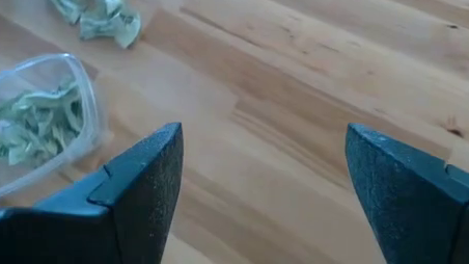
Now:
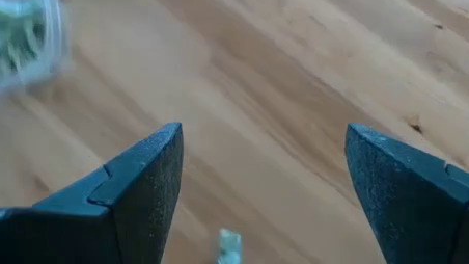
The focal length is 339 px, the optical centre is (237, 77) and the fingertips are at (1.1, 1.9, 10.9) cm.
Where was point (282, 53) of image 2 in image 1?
[302, 84]
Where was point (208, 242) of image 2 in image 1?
out of view
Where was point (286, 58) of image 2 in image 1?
[307, 88]
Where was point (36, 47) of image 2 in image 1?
[77, 125]
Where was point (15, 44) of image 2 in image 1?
[58, 126]
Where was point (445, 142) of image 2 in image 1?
out of view
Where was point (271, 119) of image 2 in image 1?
[301, 148]
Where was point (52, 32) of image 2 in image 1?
[88, 108]
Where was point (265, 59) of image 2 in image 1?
[286, 93]
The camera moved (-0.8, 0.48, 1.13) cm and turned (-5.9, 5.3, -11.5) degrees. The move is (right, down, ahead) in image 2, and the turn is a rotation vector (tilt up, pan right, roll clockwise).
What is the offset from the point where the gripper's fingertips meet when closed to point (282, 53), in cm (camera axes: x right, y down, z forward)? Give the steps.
In image 1: (302, 84)
Lens distortion: small, but the parallax is too slight for a reliable depth
Depth ≈ 28.6 cm
Right of the camera = (x − centre x) × depth / focal length = (282 − 237) × 28.6 / 339 = 3.8 cm
Down from the camera = (y − centre y) × depth / focal length = (53 − 77) × 28.6 / 339 = -2.0 cm
Offset = (right, down, depth) − fingertips = (3.8, -2.0, 28.6) − (1.1, 1.9, 10.9) = (2.7, -3.9, 17.7) cm
Between the fingers? no
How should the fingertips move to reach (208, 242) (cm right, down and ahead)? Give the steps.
In image 1: out of view, so can't triangulate
Depth ≈ 25.9 cm
Right of the camera = (x − centre x) × depth / focal length = (208 − 237) × 25.9 / 339 = -2.2 cm
Down from the camera = (y − centre y) × depth / focal length = (242 − 77) × 25.9 / 339 = 12.6 cm
Offset = (right, down, depth) − fingertips = (-2.2, 12.6, 25.9) − (1.1, 1.9, 10.9) = (-3.3, 10.7, 15.0) cm
Between the fingers? no
